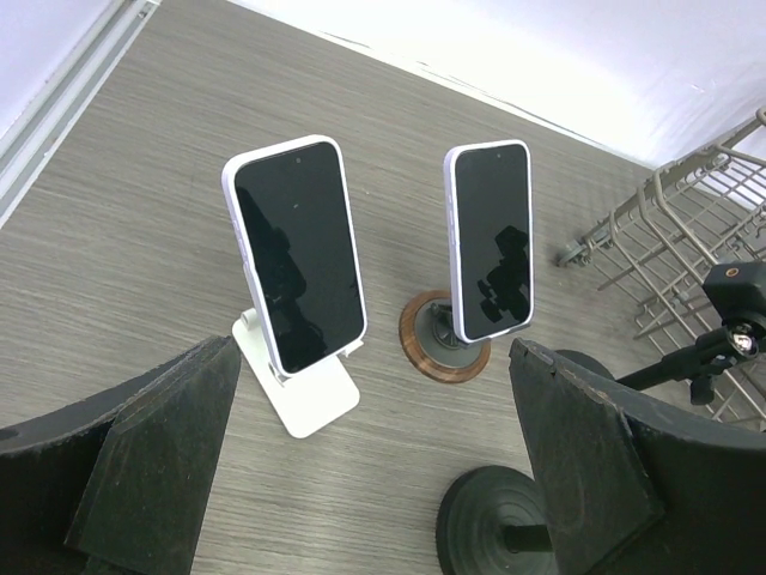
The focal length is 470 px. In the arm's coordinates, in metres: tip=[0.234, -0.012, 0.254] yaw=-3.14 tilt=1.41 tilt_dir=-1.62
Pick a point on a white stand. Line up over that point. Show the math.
White stand: pixel (309, 400)
Going straight down, the gripper lands at: (276, 468)
Error right in the picture ≈ 0.020 m
Error up in the picture ≈ 0.052 m
Picture right, in the arm's axes = (cos(yaw), sin(yaw)) = (cos(-3.14), sin(-3.14)) = (-1.000, -0.002)
Picture up, in the arm's axes = (-sin(yaw), cos(yaw)) = (0.002, -1.000)
Move = error right * picture right + error up * picture up = 0.020 * (-1.000, -0.002) + 0.052 * (0.002, -1.000) = (-0.020, -0.052) m
Target = tip + move = (0.234, -0.012) + (-0.020, -0.052) = (0.214, -0.064) m
Distance to move = sqrt((-0.020)^2 + (-0.052)^2) = 0.056 m
Already lined up (within 0.02 m)? 0.056 >= 0.02, so no
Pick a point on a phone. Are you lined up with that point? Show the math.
Phone: pixel (285, 192)
Going straight down, the gripper lands at: (276, 468)
Error right in the picture ≈ -0.028 m
Error up in the picture ≈ 0.126 m
Picture right, in the arm's axes = (cos(yaw), sin(yaw)) = (cos(-3.14), sin(-3.14)) = (-1.000, -0.002)
Picture up, in the arm's axes = (-sin(yaw), cos(yaw)) = (0.002, -1.000)
Move = error right * picture right + error up * picture up = -0.028 * (-1.000, -0.002) + 0.126 * (0.002, -1.000) = (0.028, -0.126) m
Target = tip + move = (0.234, -0.012) + (0.028, -0.126) = (0.262, -0.138) m
Distance to move = sqrt(0.028^2 + (-0.126)^2) = 0.129 m
Lined up (within 0.02 m)? 0.129 >= 0.02, so no
